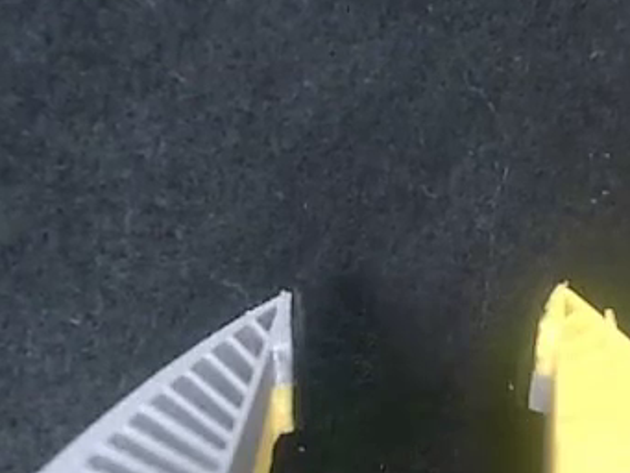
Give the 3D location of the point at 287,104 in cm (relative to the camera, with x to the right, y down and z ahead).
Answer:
(-0.4, -2.1, 13.1)

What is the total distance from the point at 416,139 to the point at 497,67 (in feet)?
0.06

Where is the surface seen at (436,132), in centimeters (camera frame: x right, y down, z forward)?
(1.9, -1.7, 13.2)

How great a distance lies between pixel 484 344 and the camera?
0.446 ft

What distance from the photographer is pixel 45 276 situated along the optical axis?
133 millimetres

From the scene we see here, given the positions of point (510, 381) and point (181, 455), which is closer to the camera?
point (181, 455)

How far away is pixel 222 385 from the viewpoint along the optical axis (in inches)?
4.16

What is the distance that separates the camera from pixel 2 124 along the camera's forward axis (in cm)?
13.1

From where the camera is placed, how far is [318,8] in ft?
0.43

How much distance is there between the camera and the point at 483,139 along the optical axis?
13.3cm

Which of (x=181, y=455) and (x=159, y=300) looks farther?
(x=159, y=300)

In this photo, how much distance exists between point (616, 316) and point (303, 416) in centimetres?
5.4

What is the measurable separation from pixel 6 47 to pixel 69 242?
0.03 m

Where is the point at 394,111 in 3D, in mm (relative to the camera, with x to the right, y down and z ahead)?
(13, -20, 132)

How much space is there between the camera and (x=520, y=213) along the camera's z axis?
0.13 m

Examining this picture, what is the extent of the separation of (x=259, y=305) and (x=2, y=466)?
1.81 inches

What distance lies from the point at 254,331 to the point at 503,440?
4.9 cm

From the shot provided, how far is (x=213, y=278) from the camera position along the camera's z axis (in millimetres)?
134

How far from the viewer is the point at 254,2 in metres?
0.13

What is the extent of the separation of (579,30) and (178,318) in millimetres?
79
